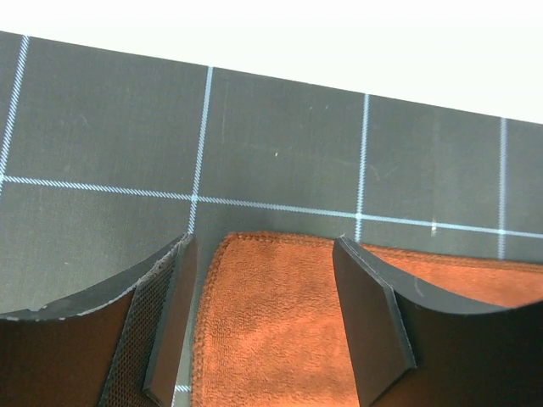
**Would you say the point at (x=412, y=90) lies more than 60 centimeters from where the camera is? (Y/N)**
N

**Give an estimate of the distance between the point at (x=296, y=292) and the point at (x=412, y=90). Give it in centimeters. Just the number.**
15.9

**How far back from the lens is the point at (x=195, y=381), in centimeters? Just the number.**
18.6

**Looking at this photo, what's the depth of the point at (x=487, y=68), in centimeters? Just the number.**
24.4

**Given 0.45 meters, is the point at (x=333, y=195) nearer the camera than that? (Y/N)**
Y

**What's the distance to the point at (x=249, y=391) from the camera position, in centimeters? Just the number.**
19.0

